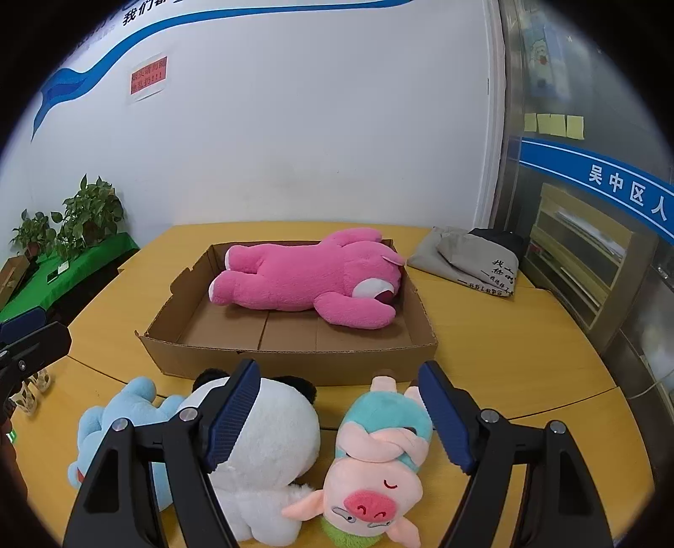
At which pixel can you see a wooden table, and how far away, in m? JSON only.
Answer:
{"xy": [506, 337], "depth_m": 0.451}

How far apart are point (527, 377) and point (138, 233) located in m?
1.579

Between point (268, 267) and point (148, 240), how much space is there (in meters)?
1.021

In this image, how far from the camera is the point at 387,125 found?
75.1 centimetres

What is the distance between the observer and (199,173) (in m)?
0.861

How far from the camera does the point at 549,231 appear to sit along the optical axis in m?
0.618

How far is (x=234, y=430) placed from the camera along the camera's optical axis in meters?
0.078

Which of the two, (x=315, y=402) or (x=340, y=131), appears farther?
(x=340, y=131)

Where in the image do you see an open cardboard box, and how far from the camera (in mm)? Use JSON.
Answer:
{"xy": [295, 358], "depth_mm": 320}

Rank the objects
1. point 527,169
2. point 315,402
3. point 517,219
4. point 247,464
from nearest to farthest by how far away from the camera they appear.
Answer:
point 247,464 < point 315,402 < point 527,169 < point 517,219

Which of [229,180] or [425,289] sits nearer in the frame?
[425,289]

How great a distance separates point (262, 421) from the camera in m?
0.203

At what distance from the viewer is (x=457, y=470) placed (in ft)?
0.814

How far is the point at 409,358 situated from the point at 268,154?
0.843 meters

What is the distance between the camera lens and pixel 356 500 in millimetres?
162

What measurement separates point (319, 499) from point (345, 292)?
333 millimetres

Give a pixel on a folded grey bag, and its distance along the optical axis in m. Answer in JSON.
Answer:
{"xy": [468, 261], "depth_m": 0.634}

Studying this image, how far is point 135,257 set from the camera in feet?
2.433

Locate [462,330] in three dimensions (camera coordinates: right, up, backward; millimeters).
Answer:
(249, -77, -473)

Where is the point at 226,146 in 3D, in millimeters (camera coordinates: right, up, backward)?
(-423, 546, -805)
